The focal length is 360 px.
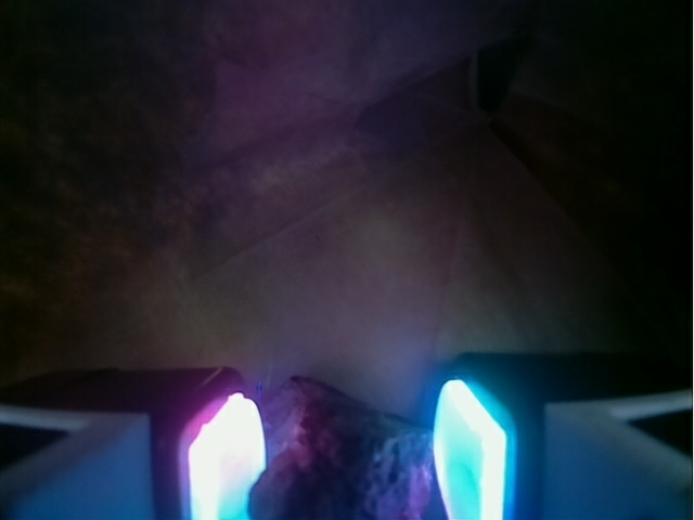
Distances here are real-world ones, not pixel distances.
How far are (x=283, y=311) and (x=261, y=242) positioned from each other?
0.017 m

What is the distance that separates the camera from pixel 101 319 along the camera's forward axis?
0.077m

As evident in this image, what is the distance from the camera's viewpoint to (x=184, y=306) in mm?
80

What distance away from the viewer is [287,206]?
0.264 ft

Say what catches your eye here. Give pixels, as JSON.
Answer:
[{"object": "rock", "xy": [342, 456]}]

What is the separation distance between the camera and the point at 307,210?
0.081 m

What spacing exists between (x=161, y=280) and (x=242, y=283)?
0.060ft

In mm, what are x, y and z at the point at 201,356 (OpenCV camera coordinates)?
(-28, 20, 78)

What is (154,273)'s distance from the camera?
7.9 cm

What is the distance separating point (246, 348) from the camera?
3.03 inches

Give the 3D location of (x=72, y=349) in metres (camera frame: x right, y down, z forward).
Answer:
(-0.057, 0.019, 0.076)

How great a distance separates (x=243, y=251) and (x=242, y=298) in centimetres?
1.1

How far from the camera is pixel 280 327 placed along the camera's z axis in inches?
3.03

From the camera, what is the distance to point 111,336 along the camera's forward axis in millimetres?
78
